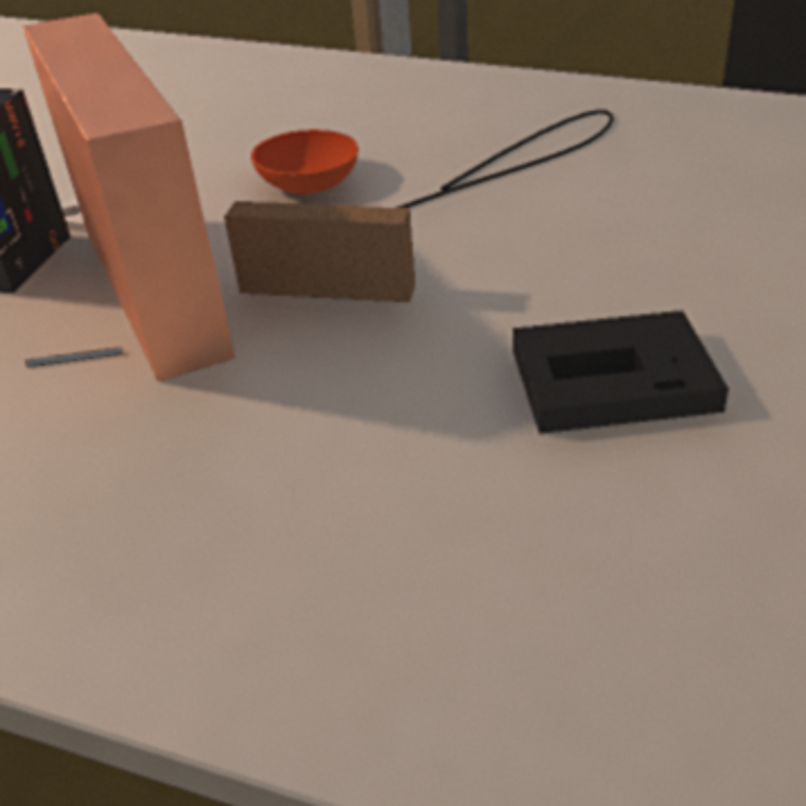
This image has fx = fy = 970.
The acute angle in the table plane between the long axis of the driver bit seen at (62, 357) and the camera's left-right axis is 9 deg.
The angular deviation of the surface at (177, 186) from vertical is 0 deg.
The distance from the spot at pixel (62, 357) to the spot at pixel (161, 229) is 142 millimetres.
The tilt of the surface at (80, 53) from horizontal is 0 deg.
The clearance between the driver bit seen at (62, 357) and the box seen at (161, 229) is 12 millimetres.
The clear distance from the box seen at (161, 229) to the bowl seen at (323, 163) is 95 millimetres.
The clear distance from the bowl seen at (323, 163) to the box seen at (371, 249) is 119 millimetres.
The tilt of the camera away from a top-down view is 52 deg.
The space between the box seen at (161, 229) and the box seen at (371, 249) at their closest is 29 millimetres.
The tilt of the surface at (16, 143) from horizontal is 90 deg.
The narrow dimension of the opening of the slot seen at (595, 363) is 27 millimetres.
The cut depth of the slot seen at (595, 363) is 19 millimetres.
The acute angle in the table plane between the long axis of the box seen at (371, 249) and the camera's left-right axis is 11 deg.
